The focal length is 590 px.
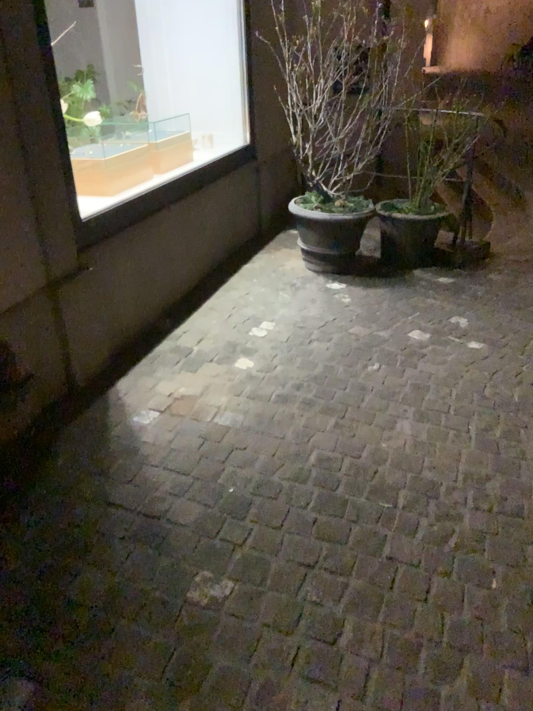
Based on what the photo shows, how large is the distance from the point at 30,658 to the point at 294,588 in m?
0.68

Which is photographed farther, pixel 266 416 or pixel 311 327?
pixel 311 327

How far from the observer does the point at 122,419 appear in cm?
231

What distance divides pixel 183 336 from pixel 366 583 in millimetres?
1681

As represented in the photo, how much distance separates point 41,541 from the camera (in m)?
1.74

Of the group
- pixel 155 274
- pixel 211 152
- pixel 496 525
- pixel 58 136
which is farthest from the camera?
pixel 211 152

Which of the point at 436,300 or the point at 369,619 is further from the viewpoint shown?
the point at 436,300

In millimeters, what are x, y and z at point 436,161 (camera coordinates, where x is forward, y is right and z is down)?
(3904, 1124, -1230)

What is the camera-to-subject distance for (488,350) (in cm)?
295

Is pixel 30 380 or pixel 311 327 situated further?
pixel 311 327

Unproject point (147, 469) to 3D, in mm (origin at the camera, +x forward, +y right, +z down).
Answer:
(2047, -409, 420)

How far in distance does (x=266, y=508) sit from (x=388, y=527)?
0.39m

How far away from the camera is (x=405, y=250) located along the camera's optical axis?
400cm

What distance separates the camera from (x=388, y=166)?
4.10 m

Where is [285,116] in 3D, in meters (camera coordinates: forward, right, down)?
(3.81, 0.13, -1.48)

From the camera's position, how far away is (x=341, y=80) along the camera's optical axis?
131 inches

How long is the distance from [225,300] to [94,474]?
1.63 m

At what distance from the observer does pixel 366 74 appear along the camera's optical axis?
3207 mm

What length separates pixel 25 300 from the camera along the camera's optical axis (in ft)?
7.10

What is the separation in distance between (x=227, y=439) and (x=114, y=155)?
68.0 inches

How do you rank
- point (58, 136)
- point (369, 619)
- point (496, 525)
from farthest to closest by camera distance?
point (58, 136) → point (496, 525) → point (369, 619)

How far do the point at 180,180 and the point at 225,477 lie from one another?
186 centimetres

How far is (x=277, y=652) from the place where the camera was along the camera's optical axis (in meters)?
1.45
